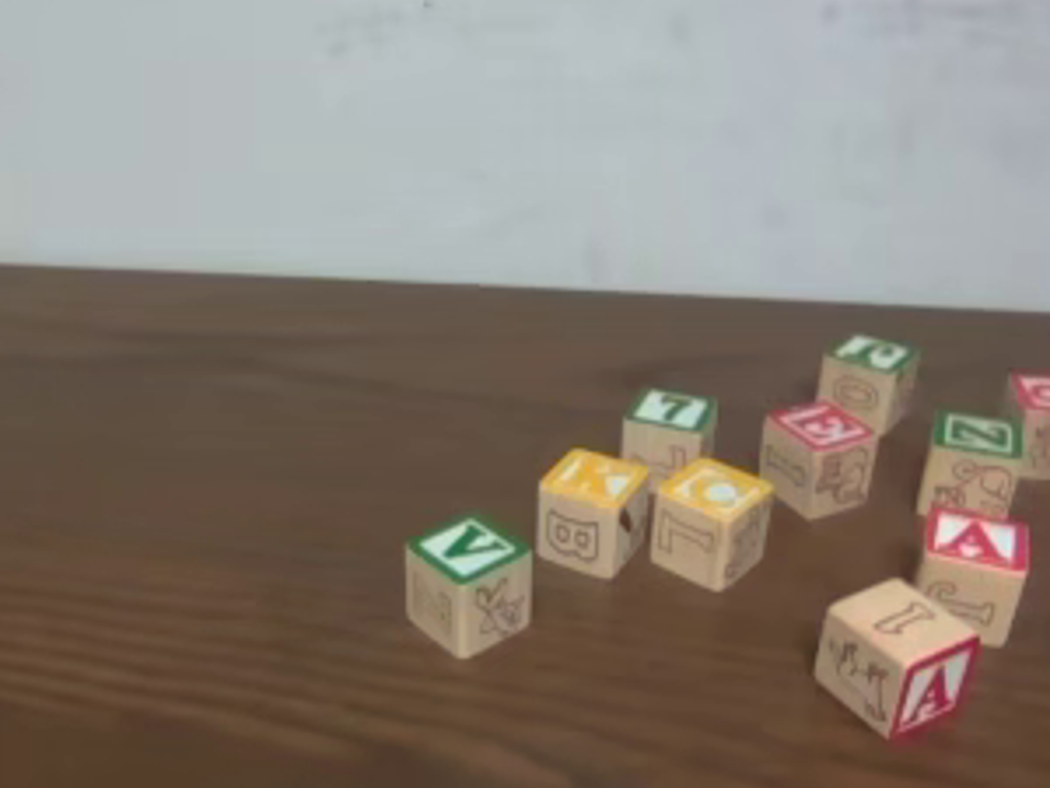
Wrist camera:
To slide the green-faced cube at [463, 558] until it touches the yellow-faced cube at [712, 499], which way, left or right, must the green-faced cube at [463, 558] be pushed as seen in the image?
Right

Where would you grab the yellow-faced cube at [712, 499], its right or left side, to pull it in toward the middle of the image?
Left

